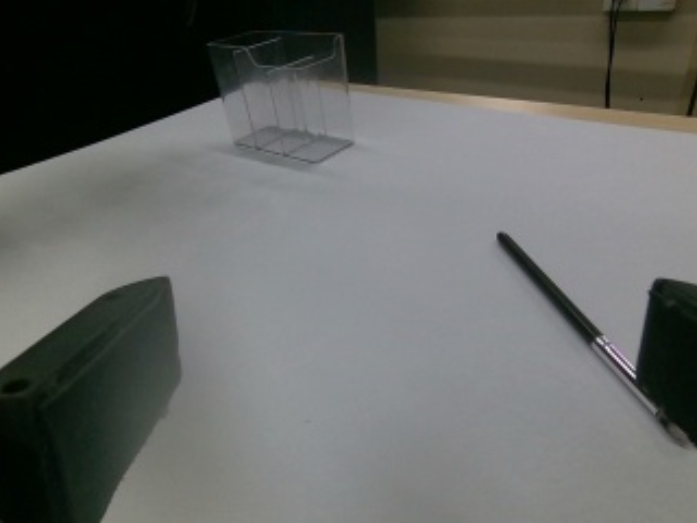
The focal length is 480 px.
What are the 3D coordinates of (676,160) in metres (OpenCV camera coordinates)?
(0.252, -0.078, 0.353)

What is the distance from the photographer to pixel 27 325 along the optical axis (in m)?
0.29

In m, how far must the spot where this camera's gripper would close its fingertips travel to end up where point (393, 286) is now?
0.16

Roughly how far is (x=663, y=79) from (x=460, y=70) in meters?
0.61

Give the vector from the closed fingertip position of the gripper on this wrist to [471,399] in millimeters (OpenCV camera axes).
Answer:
(40, 53, 88)

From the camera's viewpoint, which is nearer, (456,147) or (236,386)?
(236,386)

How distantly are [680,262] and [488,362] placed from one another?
132 mm

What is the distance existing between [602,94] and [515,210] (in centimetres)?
131.6

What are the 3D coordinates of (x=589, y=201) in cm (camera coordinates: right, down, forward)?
(16.6, -4.1, 31.9)

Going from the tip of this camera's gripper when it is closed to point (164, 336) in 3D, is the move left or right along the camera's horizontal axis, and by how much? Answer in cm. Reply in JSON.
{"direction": "left", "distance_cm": 4.4}

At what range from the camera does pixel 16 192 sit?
477 millimetres

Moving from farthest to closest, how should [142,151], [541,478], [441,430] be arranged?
[142,151] > [441,430] > [541,478]

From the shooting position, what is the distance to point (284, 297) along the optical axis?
278mm

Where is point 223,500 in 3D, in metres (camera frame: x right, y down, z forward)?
(-0.047, 0.090, 0.180)

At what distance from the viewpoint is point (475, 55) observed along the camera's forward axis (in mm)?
1551

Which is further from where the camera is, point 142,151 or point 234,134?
point 142,151

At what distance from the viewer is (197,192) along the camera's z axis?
0.42 meters

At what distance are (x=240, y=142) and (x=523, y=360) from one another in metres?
0.38

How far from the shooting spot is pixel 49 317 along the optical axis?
294 millimetres

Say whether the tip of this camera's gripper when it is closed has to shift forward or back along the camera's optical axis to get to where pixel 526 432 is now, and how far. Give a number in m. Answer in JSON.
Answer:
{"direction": "forward", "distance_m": 0.072}

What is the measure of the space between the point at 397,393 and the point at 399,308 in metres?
0.06

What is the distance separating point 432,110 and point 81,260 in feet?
1.22

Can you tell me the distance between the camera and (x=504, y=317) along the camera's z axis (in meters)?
0.24

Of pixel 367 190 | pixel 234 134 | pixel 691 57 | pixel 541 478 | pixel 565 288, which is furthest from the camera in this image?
pixel 691 57

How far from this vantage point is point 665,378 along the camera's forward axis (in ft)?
0.27

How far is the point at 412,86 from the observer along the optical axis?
1.76 meters

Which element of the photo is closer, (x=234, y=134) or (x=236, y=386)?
(x=236, y=386)
